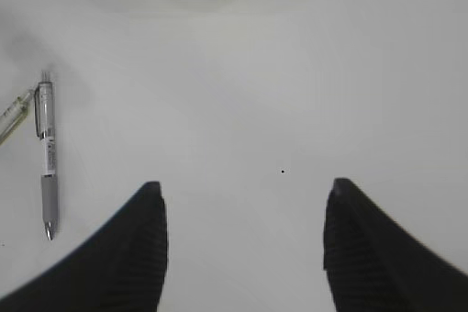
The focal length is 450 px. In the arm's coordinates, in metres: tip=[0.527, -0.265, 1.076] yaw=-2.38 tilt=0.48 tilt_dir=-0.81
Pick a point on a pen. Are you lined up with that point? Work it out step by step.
Pen: pixel (43, 94)
Going straight down, the gripper lands at: (239, 143)
Gap right in the picture ≈ -0.176 m
Gap up in the picture ≈ 0.046 m
Picture right, in the arm's axes = (cos(yaw), sin(yaw)) = (cos(-2.38), sin(-2.38)) = (-0.724, -0.690)
Picture up, in the arm's axes = (-sin(yaw), cos(yaw)) = (0.690, -0.724)
Move = gap right * picture right + gap up * picture up = -0.176 * (-0.724, -0.690) + 0.046 * (0.690, -0.724) = (0.159, 0.088) m
New position = tip + move = (0.527, -0.265) + (0.159, 0.088) = (0.686, -0.177) m
Distance to move = sqrt(0.159^2 + 0.088^2) = 0.182 m
Lined up (within 0.02 m)? 0.182 >= 0.02, so no
